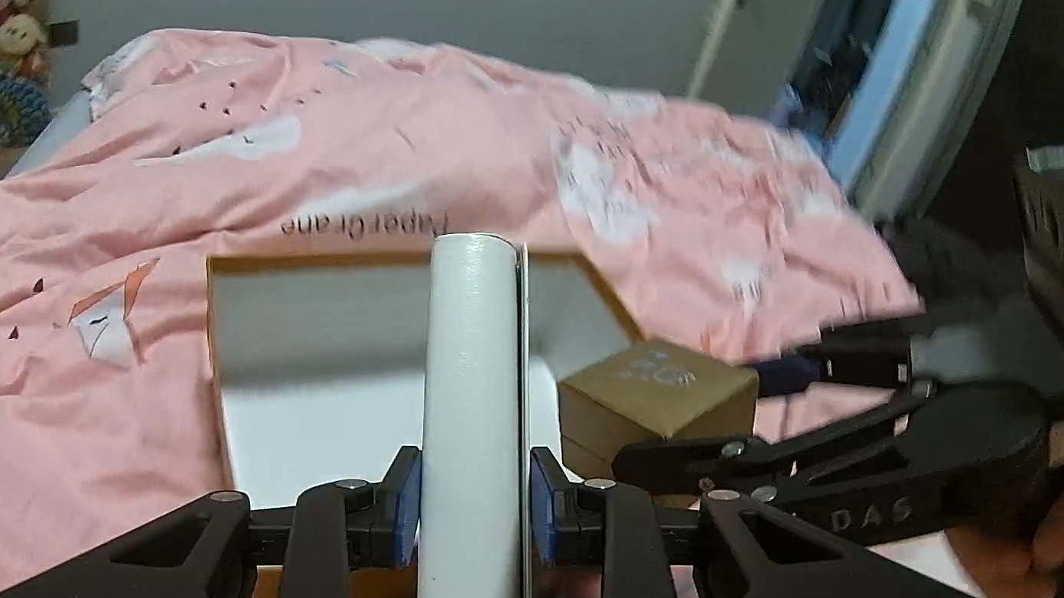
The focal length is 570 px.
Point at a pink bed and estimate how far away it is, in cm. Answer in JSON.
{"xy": [58, 426], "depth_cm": 30.9}
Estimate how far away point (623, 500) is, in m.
0.097
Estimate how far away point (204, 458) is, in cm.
35.4
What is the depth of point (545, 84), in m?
1.096
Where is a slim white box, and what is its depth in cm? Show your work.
Location: (475, 418)
Edges: (423, 425), (528, 427)
Apparent size = sqrt((528 - 423)^2 + (427 - 425)^2) = 105 px
Physical size: about 2.8 cm
Depth = focal length * physical size / apparent size = 570 * 2.8 / 105 = 15.2 cm
